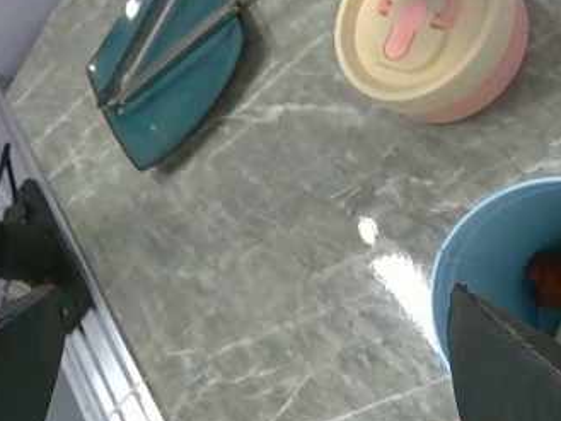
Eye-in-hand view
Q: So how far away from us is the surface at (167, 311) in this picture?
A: 0.619 meters
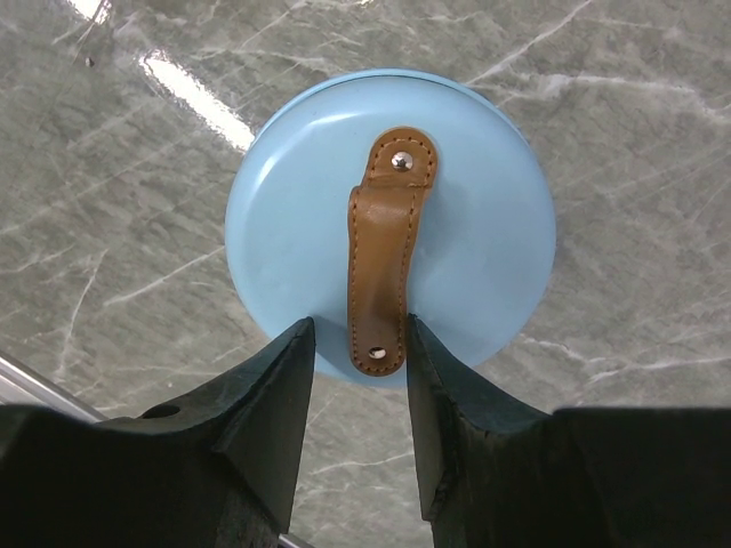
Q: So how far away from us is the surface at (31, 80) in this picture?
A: 0.283 meters
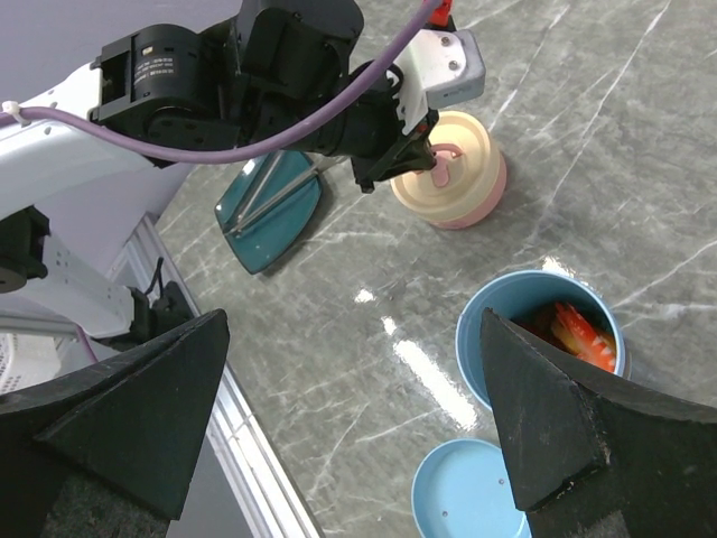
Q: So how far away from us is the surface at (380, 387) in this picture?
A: 0.518 meters
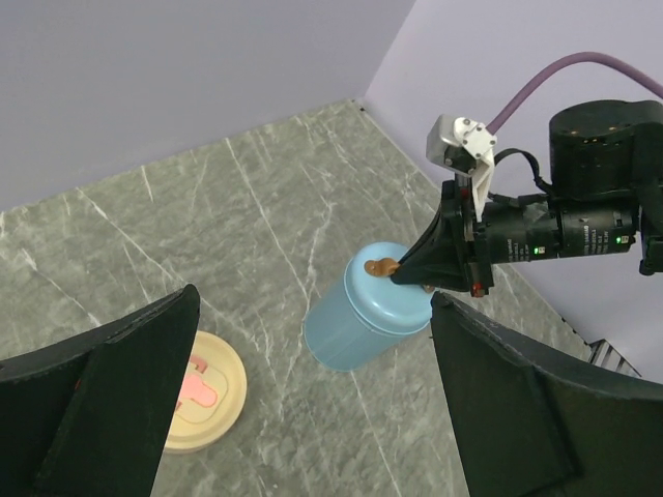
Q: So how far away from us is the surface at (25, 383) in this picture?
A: 0.066 meters
